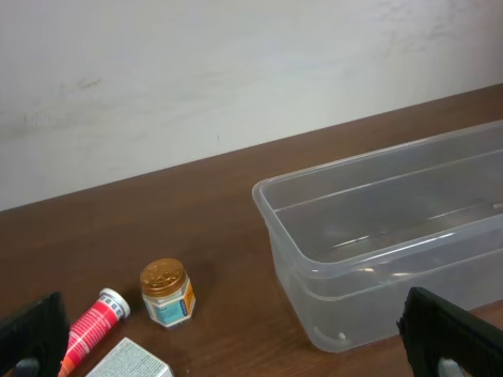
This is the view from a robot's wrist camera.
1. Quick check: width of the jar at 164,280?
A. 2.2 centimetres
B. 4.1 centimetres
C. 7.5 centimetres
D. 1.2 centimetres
B.
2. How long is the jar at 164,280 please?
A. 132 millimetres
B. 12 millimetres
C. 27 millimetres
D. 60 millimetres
D.
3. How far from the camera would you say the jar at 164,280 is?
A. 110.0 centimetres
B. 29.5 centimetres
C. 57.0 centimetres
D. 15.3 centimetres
B.
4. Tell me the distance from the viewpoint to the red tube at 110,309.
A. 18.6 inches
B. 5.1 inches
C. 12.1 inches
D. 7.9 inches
C.
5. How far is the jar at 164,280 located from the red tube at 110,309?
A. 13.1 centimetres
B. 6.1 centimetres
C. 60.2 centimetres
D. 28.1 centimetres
B.
